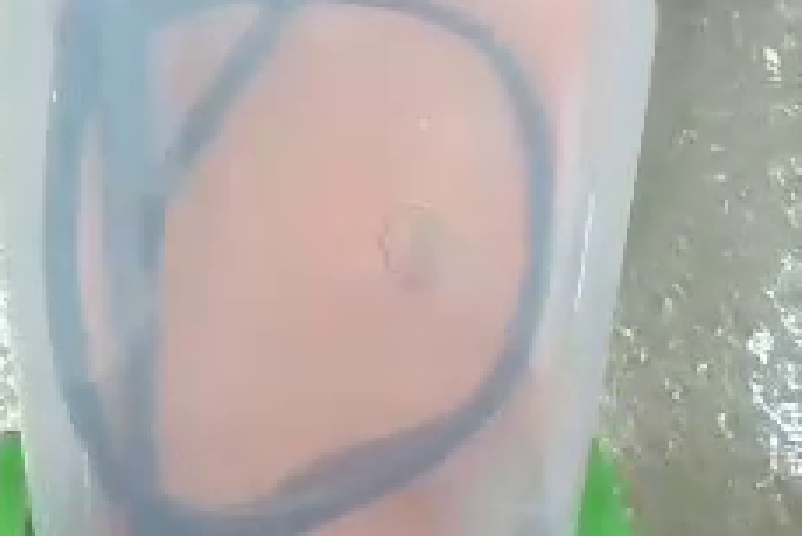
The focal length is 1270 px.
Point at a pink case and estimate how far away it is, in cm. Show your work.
Pixel: (323, 373)
Edge pixels: (26, 383), (600, 383)
Size in pixels = 600 - 26 = 574 px
Physical size ≈ 5.4 cm
Distance = focal length · physical size / size in pixels = 1270 · 5.4 / 574 = 11.9 cm
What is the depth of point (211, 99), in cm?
10.7
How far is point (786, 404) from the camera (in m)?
0.215
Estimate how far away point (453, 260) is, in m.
0.111
